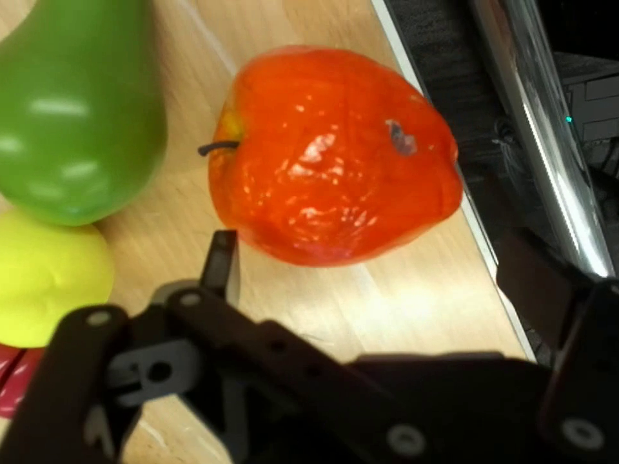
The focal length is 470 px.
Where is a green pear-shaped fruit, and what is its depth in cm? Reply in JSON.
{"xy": [65, 123], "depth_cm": 14.9}
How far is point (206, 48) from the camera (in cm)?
19.7
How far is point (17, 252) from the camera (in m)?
0.187
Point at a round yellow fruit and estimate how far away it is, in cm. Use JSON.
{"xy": [33, 278], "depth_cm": 18.9}
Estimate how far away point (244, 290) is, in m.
0.234
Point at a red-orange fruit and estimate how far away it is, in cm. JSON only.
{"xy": [331, 154], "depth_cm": 13.7}
